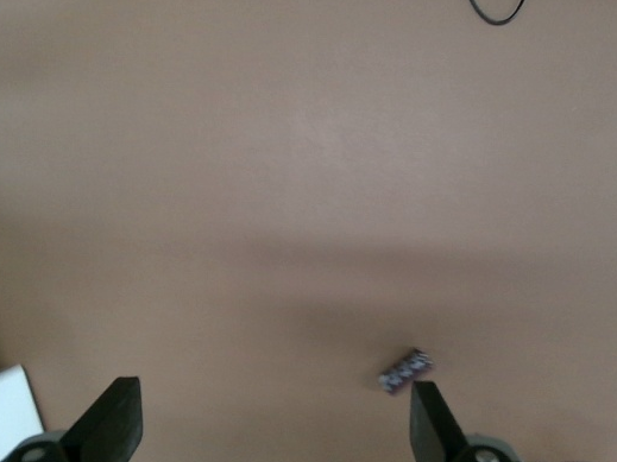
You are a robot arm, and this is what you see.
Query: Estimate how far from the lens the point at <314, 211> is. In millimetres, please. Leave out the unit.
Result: 569
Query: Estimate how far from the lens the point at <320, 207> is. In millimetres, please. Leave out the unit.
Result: 568
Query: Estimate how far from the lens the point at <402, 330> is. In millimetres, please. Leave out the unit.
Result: 570
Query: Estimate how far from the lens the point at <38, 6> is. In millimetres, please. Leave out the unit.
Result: 584
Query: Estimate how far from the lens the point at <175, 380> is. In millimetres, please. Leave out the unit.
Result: 614
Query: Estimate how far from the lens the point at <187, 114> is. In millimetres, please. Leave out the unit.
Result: 576
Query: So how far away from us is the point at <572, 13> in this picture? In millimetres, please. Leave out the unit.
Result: 511
